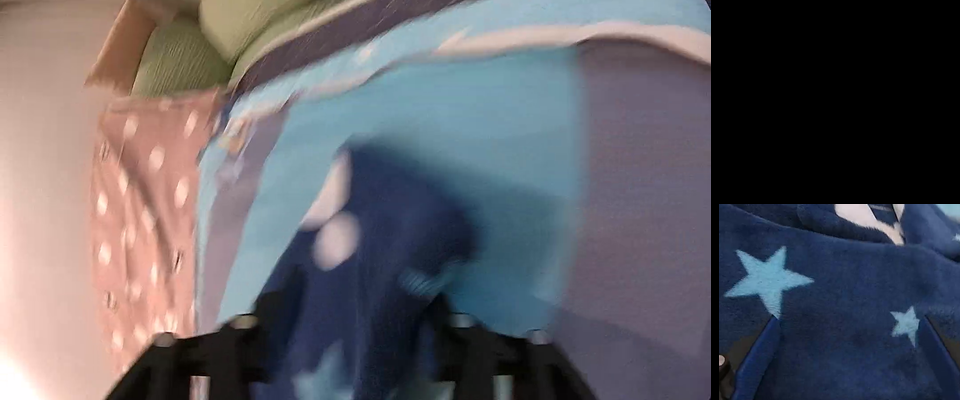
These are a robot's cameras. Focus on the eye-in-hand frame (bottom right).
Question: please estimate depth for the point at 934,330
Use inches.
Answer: Roughly 3.9 inches.

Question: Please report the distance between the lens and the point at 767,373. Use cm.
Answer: Depth: 10.6 centimetres.

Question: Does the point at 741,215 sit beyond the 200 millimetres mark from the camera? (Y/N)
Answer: N

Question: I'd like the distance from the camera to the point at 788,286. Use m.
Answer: The point at 788,286 sits about 0.136 metres away.

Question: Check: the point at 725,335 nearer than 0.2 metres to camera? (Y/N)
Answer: Y

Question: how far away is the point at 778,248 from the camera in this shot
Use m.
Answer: Estimated at 0.147 metres.

